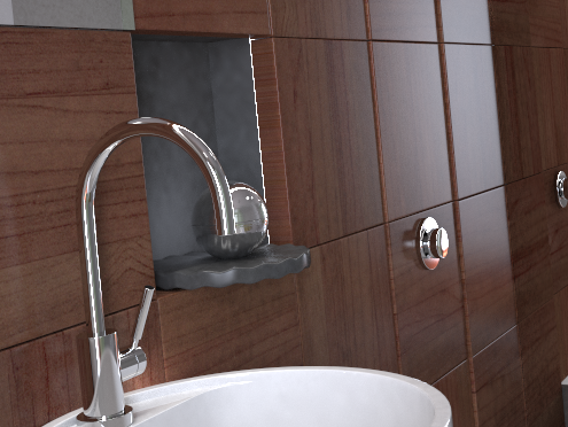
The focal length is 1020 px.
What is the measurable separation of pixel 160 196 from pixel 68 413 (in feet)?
1.33

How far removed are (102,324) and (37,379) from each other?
0.28 ft

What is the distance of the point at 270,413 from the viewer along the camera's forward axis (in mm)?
1186

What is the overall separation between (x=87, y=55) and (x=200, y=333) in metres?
0.38

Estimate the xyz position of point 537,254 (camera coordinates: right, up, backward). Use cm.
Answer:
(57, -9, -226)

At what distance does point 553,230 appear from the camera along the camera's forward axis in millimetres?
2235

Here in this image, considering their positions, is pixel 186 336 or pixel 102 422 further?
pixel 186 336

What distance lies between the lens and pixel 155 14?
1241 mm

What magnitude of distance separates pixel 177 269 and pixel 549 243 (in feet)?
3.90

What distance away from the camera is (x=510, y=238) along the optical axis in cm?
229

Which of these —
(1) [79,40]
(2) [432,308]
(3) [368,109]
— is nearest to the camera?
(1) [79,40]

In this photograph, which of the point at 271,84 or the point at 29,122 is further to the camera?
the point at 271,84

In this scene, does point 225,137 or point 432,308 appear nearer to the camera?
point 225,137

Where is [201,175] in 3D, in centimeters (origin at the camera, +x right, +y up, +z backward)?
(-12, 6, -151)

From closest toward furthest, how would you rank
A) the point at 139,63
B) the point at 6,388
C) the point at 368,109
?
the point at 6,388
the point at 139,63
the point at 368,109

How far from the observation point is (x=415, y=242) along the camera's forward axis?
1863mm

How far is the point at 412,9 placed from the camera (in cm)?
189

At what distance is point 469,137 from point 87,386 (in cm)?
124

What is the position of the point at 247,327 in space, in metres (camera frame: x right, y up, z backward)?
(-0.05, -0.15, -1.39)

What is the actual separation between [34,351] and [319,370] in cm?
31

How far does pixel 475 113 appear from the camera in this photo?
7.01 ft

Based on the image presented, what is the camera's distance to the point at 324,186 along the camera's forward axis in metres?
1.58

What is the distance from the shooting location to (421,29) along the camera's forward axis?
6.32ft
